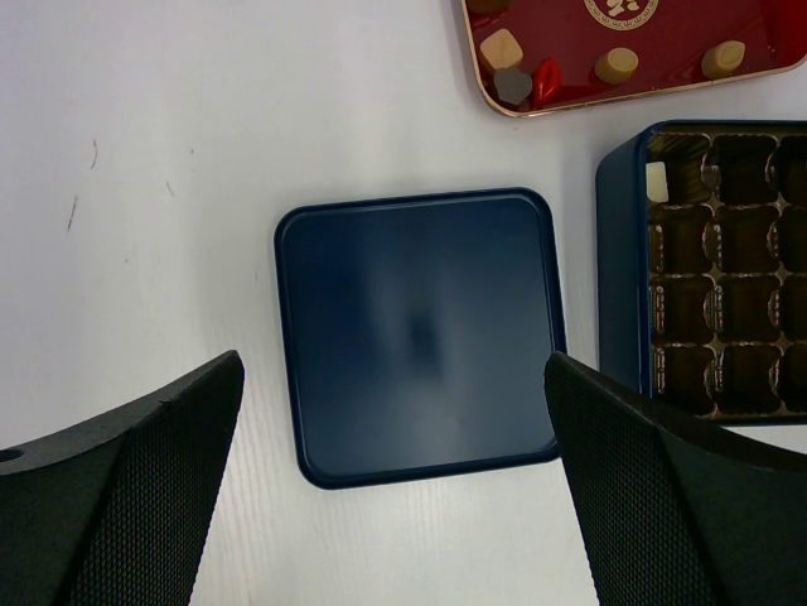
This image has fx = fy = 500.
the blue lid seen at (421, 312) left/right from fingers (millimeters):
right 16
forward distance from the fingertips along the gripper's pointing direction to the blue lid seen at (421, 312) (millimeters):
130
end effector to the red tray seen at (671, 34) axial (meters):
0.285
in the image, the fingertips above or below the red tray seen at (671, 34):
below
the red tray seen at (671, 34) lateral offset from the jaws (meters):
right 0.194
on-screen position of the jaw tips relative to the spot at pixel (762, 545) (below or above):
above
